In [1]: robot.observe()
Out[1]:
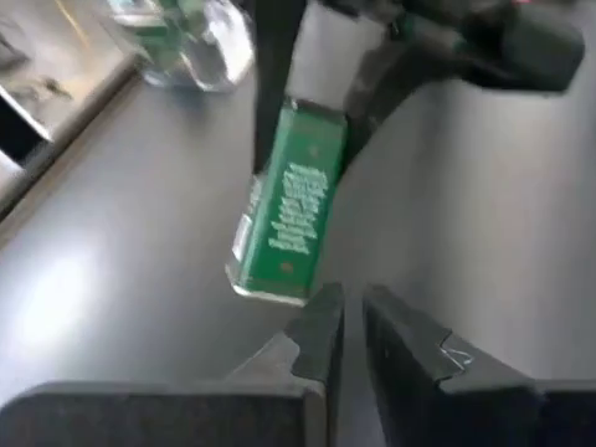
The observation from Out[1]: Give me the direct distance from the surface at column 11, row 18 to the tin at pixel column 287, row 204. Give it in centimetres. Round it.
392 cm
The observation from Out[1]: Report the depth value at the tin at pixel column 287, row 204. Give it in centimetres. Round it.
15 cm
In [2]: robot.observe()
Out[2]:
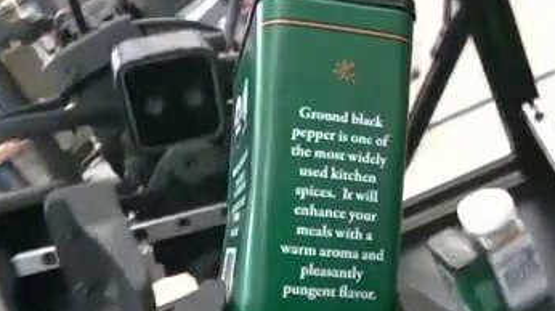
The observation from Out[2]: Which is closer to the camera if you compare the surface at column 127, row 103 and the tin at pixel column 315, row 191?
The tin at pixel column 315, row 191
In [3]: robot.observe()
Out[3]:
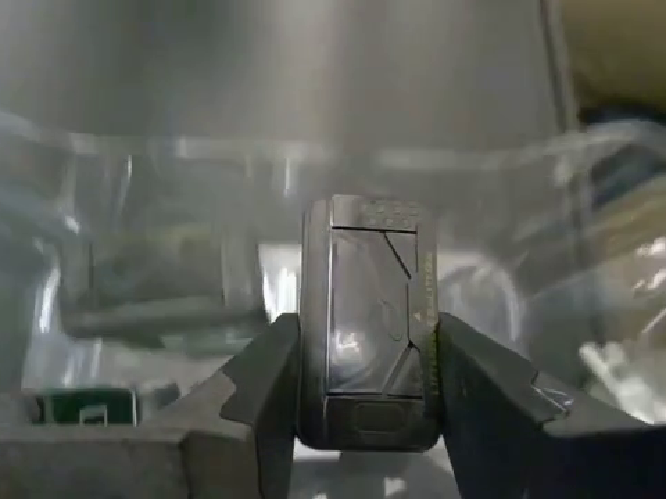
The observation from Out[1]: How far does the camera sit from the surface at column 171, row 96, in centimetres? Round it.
52 cm
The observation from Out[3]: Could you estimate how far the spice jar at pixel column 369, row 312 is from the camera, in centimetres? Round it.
9 cm
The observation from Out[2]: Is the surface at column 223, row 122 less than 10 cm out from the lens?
No
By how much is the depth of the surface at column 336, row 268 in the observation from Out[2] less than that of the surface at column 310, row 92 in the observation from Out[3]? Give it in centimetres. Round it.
16 cm
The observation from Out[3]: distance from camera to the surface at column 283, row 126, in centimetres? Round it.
24 cm
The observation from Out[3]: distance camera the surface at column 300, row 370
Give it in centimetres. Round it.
9 cm
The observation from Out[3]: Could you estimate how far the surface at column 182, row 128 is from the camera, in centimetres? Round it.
24 cm
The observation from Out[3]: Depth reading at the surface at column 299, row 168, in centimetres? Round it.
24 cm
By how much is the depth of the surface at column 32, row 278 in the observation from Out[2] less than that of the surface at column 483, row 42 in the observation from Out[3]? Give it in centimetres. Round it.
6 cm
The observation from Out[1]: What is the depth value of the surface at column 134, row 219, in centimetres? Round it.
41 cm
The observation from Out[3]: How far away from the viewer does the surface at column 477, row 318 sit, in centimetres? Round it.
23 cm
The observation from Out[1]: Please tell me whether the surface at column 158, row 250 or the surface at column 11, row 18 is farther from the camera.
The surface at column 11, row 18
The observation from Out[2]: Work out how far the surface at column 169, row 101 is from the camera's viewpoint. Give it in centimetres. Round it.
24 cm
